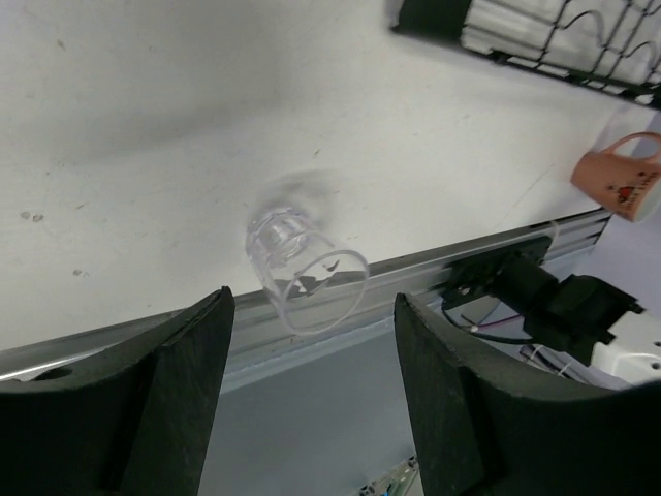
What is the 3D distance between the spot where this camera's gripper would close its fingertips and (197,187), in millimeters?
129

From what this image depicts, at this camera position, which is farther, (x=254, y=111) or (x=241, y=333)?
(x=241, y=333)

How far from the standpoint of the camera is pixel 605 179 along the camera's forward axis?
470 mm

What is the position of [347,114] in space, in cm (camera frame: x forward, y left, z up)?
(27.1, -1.2, 9.2)

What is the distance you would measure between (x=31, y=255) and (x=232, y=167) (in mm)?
117

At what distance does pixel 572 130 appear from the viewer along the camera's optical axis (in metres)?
0.449

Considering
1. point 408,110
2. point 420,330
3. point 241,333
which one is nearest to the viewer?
point 420,330

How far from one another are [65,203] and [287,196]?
0.131 meters

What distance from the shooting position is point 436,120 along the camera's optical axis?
0.320 m

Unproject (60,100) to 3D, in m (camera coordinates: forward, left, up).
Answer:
(0.181, 0.122, 0.068)

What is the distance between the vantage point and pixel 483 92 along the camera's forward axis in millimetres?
334

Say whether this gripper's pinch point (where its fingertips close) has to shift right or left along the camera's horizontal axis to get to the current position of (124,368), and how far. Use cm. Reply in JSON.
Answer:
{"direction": "left", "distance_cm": 3.4}

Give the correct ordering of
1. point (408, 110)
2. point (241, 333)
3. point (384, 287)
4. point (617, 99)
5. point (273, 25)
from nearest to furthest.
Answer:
point (273, 25), point (408, 110), point (241, 333), point (384, 287), point (617, 99)

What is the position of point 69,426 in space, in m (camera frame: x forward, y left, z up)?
(0.058, 0.038, -0.025)

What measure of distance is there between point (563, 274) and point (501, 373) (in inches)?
28.01

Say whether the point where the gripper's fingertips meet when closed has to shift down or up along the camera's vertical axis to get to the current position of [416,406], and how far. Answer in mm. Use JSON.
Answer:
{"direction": "down", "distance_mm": 26}

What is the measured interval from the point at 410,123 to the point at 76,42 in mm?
218

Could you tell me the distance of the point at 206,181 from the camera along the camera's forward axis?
24.1 centimetres

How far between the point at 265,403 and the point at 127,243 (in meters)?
0.232

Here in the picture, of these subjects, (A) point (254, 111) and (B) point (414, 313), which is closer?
(B) point (414, 313)

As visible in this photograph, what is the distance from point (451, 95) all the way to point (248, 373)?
288 millimetres

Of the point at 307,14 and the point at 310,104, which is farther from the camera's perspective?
the point at 310,104

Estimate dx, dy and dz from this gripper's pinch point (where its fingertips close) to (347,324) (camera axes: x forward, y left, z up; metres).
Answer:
(0.255, -0.024, -0.056)

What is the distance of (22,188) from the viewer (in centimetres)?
19.1

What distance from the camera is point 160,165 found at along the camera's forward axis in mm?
221

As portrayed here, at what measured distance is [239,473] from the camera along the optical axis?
44.6 cm

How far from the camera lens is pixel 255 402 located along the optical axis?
0.388 metres
